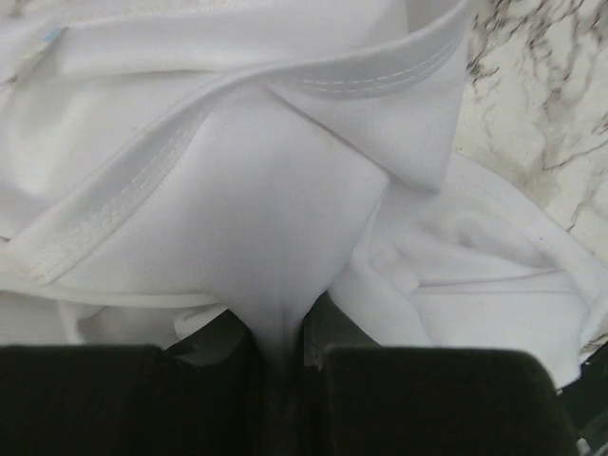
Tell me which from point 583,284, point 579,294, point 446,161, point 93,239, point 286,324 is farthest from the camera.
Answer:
point 583,284

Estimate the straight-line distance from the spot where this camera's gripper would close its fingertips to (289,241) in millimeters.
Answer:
24

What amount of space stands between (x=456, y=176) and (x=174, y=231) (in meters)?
0.142

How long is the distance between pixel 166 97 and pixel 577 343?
0.224 metres

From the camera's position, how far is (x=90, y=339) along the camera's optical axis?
159 mm

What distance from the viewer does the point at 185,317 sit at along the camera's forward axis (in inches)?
5.90

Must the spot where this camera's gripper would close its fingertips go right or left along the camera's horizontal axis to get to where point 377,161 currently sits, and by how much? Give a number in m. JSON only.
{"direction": "right", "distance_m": 0.034}

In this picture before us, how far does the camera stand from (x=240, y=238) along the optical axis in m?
0.128

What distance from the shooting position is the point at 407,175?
145 millimetres

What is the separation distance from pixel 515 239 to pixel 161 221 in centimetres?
18.1

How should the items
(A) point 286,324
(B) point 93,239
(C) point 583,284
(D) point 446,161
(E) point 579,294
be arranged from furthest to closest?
(C) point 583,284 > (E) point 579,294 > (D) point 446,161 > (B) point 93,239 > (A) point 286,324

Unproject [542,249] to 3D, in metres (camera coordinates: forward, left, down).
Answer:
(0.206, -0.132, 0.009)

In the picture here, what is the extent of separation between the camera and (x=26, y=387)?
0.102ft

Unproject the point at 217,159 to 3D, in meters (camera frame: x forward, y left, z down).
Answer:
(0.127, 0.031, -0.025)

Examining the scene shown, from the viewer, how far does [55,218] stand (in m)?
0.128

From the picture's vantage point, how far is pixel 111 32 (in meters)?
0.140

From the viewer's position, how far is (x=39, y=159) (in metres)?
0.144

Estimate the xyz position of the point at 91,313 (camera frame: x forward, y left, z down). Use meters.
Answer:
(0.157, 0.092, 0.034)

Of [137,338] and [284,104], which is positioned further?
[137,338]

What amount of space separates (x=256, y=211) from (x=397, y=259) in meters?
0.089

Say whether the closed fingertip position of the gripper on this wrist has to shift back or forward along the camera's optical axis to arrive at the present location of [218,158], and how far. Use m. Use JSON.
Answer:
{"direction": "back", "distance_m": 0.022}

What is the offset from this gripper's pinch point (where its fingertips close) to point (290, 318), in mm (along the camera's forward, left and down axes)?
(-55, -3, 3)

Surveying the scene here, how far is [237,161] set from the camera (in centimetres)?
12.8

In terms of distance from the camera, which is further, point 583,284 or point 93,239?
point 583,284

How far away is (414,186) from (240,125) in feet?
0.238

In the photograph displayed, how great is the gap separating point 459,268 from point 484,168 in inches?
2.13
